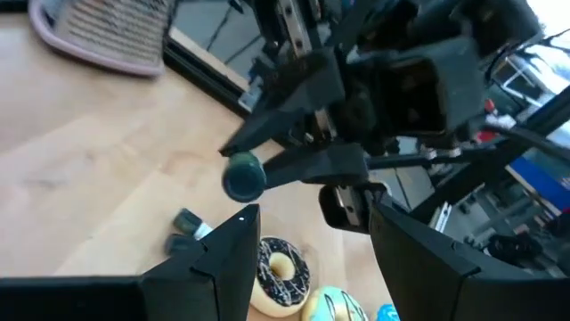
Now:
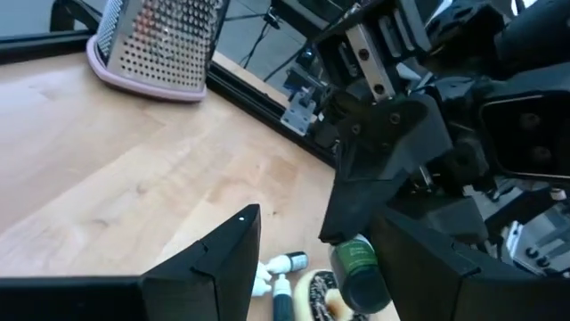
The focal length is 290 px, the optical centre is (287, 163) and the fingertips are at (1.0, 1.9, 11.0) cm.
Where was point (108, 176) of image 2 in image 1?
[55, 141]
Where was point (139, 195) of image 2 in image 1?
[89, 161]
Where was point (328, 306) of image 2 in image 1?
[271, 267]
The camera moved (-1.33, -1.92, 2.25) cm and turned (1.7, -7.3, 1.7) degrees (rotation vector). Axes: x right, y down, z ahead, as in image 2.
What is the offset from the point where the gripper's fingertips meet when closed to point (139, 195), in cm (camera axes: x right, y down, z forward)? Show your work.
In image 1: (89, 161)
Lens distortion: small
Corrected for the turn = (89, 161) rotated by (-1.7, 7.3, -1.7) degrees = (139, 174)
Shift in y = 174 - 195 = -21 px
Pixels from centre = 174 - 163 = 11 px
Depth = (focal length * move down - pixels from centre * move ahead) / shift = (290 * (-1.92) - 11 * 2.25) / (-21) = (-556.8 - 24.75) / (-21) = -581.55 / (-21) = 27.7 cm
Right of the camera ≈ -14.3 cm
Down from the camera ≈ 3.1 cm
From the fingertips = (right, down, depth) - fingertips = (-14.3, 3.1, 27.7) - (1.0, 1.9, 11.0) = (-15.3, 1.2, 16.7) cm
Would closing now pinch that exact spot? no
